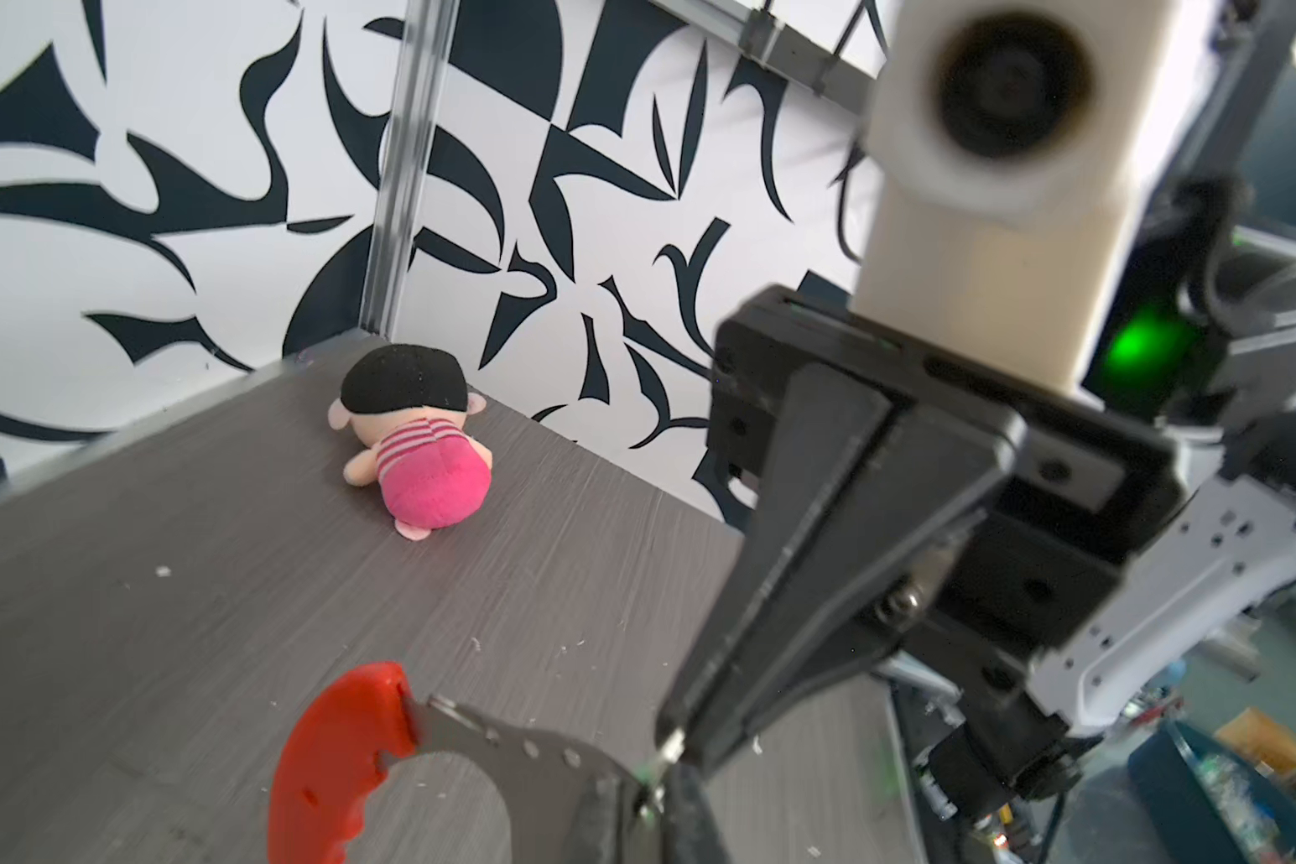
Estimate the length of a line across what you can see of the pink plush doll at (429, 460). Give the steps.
Actual size ≈ 17.3 cm
Endpoints: (360, 360), (468, 516)
Size in pixels = √((468 - 360)² + (516 - 360)²) = 190 px
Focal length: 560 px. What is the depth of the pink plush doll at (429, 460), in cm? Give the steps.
Depth = focal length · actual size / size in pixels = 560 · 17.3 / 190 = 51.0 cm
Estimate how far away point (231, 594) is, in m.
0.388
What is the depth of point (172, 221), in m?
0.447
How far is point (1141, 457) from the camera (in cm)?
11.1
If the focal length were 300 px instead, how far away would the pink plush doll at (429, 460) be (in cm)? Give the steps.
Depth = focal length · actual size / size in pixels = 300 · 17.3 / 190 = 27.3 cm
